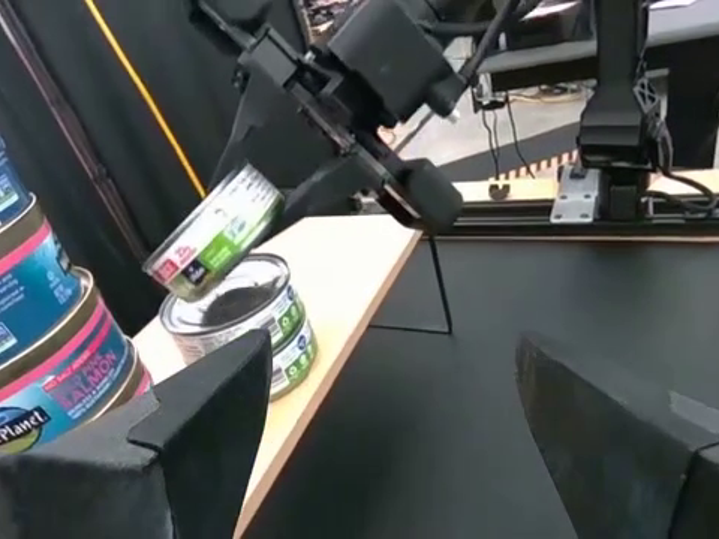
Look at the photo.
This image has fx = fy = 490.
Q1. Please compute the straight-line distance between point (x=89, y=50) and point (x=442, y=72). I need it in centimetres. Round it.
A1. 169 centimetres

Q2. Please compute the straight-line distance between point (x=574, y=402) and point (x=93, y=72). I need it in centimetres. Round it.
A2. 183 centimetres

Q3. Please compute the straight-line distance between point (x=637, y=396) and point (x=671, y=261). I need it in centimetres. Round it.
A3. 58 centimetres

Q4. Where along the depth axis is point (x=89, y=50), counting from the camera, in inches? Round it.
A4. 59 inches

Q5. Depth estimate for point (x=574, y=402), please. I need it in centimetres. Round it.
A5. 8 centimetres

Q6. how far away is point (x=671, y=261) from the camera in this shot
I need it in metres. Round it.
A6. 0.56 metres

